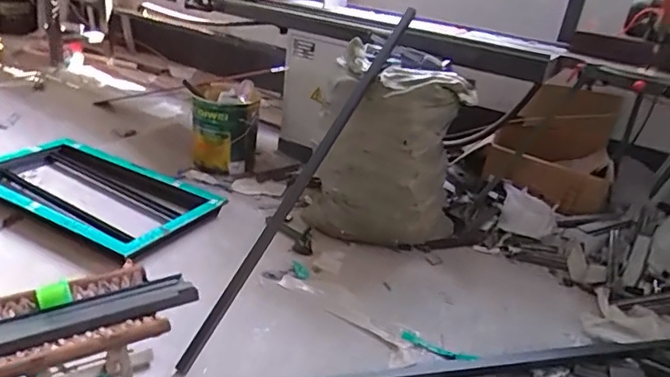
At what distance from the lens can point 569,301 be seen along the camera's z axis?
1686mm

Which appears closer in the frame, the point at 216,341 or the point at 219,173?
the point at 216,341

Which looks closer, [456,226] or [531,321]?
[531,321]

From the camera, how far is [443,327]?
4.958 feet

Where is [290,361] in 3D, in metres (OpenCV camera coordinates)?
(-0.112, 0.433, 1.307)

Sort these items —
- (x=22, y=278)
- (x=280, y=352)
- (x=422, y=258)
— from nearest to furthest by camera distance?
(x=280, y=352)
(x=22, y=278)
(x=422, y=258)

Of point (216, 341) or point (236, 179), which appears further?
point (236, 179)

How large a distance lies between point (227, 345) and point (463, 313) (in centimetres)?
69.8

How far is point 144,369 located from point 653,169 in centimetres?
226.2

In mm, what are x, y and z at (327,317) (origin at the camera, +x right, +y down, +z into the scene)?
(-22, 374, 1503)

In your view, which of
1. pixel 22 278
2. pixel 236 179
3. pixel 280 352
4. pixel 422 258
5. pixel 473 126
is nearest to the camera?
pixel 280 352

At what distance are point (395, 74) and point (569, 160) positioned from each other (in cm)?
133.0

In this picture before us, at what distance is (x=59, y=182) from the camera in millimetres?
2090

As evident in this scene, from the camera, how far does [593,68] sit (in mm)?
1807

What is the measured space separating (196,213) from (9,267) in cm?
59.5

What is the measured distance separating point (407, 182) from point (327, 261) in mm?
372

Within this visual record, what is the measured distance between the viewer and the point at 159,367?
4.192 ft

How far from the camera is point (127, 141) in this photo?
2.525 metres

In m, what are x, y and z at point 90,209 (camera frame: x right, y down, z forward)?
(-0.885, 0.077, 1.888)

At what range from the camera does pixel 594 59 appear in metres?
1.795

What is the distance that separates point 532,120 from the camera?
8.012 feet

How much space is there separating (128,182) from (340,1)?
4.120 ft

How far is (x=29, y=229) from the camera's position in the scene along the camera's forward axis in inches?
67.57
